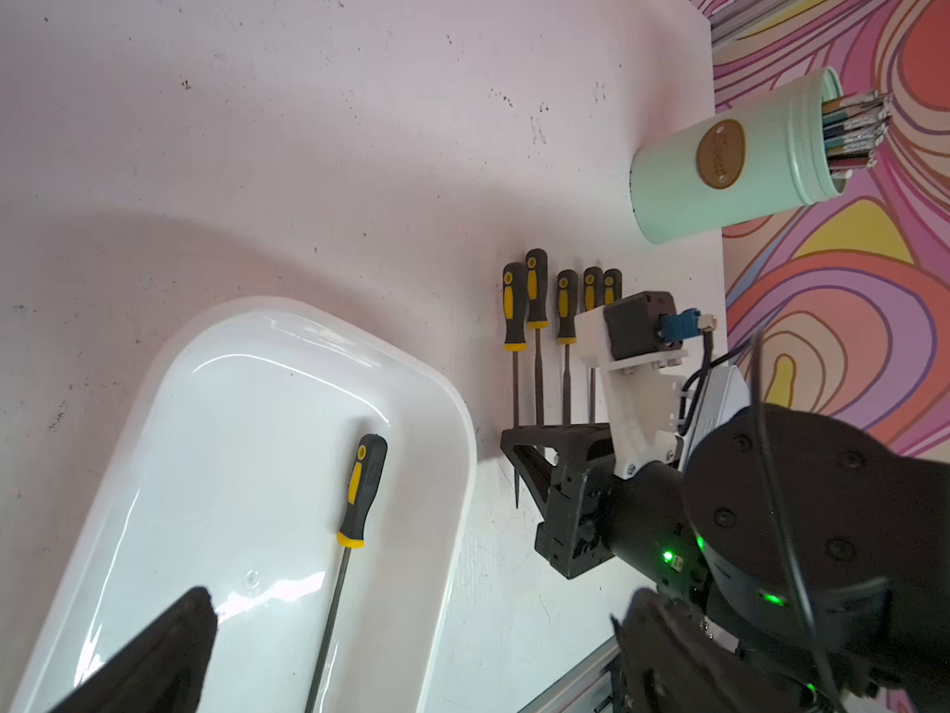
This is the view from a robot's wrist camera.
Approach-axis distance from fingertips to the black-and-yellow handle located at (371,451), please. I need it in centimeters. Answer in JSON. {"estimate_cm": 14.0}
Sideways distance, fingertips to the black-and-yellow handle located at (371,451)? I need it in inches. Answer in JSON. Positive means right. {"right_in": -1.1}
